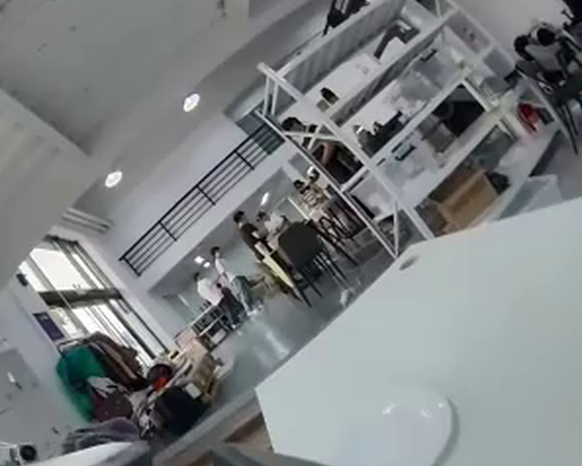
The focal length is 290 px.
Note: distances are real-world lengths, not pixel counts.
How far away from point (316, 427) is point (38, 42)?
2.487 meters

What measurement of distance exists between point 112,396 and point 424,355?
3184 mm

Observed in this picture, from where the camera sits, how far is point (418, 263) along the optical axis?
0.782m

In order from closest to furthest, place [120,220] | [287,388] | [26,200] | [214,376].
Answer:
[287,388]
[26,200]
[214,376]
[120,220]

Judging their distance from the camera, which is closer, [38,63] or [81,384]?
[38,63]

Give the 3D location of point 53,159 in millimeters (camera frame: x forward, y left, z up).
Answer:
(2178, 2104, 814)

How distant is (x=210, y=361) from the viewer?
140.13 inches

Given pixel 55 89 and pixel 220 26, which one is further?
pixel 220 26

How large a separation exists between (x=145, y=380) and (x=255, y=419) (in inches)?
62.65

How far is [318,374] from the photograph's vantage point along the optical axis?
62.3 cm

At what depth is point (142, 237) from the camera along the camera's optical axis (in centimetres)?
464.0

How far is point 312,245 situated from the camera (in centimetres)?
355.8

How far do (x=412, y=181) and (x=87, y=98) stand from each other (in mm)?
2674

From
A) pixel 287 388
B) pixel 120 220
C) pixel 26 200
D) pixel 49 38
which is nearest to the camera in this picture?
pixel 287 388

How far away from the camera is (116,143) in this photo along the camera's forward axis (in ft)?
8.058

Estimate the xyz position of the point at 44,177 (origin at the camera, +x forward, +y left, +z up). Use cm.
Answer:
(217.3, 224.3, 66.3)

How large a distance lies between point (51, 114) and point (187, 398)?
9.528 ft

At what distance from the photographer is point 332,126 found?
217.1 centimetres

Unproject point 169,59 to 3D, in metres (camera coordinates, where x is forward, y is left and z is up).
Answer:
(2.652, 1.050, 1.769)

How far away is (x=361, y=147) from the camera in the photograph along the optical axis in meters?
2.304

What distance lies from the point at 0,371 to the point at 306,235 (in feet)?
10.986

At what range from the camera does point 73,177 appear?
7.550ft
